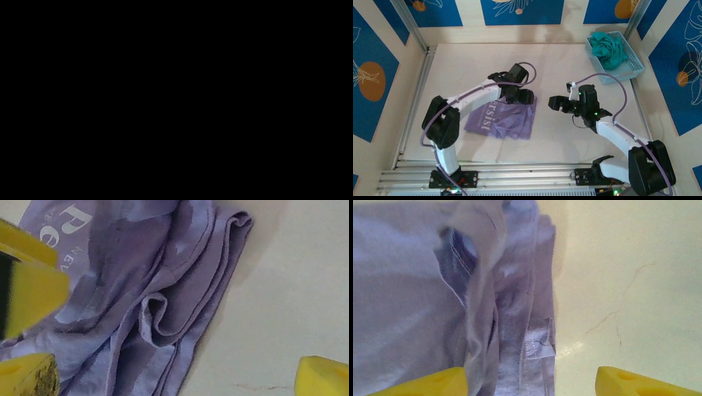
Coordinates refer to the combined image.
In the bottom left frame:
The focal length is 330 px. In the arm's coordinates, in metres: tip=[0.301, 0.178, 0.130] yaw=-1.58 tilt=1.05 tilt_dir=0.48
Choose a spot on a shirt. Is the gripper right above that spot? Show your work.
Shirt: at (149, 294)
Where the gripper would land: (314, 382)
Gap right in the image ≈ -0.096 m
Gap up in the image ≈ 0.059 m
Image right, in the arm's axes = (cos(yaw), sin(yaw)) = (cos(-1.58), sin(-1.58)) = (-0.009, -1.000)
Image up, in the arm's axes = (-sin(yaw), cos(yaw)) = (1.000, -0.009)
Move = gap right × image right + gap up × image up = -0.096 × (-0.009, -1.000) + 0.059 × (1.000, -0.009) = (0.060, 0.095) m
New position = tip + move = (0.301, 0.178) + (0.060, 0.095) = (0.361, 0.273) m
Length of the move = √(0.060² + 0.095²) = 0.112 m
Lined up (within 0.02 m)? 0.112 ≥ 0.02, so no
